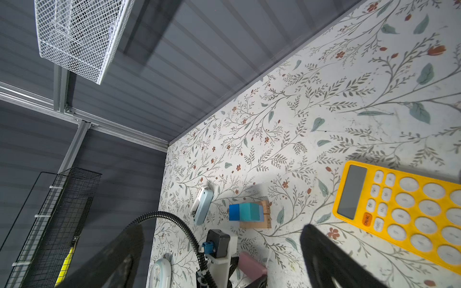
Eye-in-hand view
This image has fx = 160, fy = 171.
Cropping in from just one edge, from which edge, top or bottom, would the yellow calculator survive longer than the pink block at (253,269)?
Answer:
bottom
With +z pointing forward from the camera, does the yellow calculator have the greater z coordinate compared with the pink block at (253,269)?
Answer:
no
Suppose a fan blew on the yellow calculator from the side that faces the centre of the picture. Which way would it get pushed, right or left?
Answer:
right
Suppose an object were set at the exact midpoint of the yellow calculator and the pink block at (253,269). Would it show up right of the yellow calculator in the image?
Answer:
no
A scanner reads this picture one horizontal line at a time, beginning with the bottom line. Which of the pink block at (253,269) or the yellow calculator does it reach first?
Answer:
the pink block
